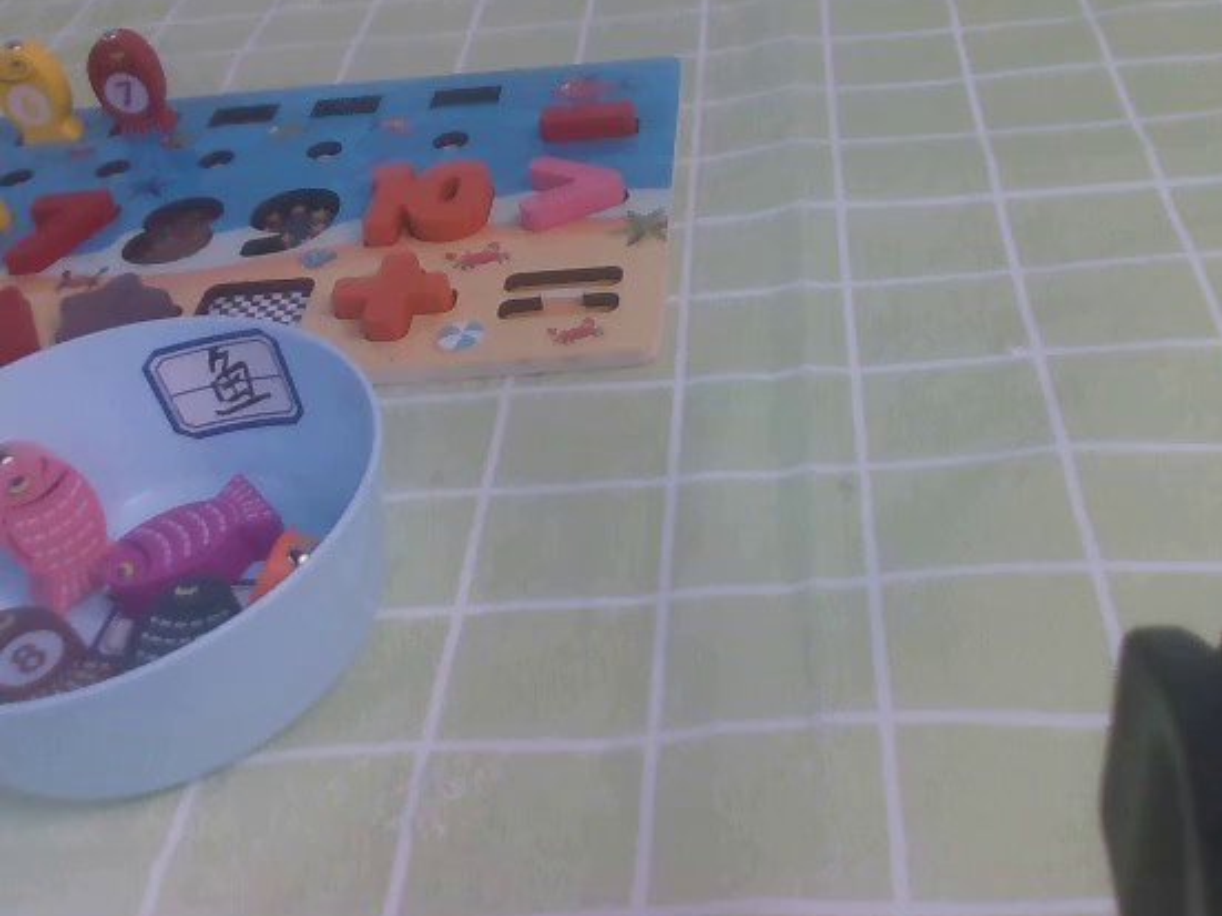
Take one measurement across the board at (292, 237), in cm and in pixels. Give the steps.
True size ≈ 19.7 cm
Endpoints: (64, 255), (668, 210)
Apparent size = sqrt((668 - 64)^2 + (255 - 210)^2) = 606 px
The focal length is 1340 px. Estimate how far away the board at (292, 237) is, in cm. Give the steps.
Distance from the camera = focal length * true size / apparent size = 1340 * 19.7 / 606 = 43.6 cm
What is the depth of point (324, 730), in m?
0.29
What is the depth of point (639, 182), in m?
0.44
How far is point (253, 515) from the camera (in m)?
0.32
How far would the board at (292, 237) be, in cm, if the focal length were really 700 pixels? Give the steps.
Distance from the camera = focal length * true size / apparent size = 700 * 19.7 / 606 = 22.8 cm
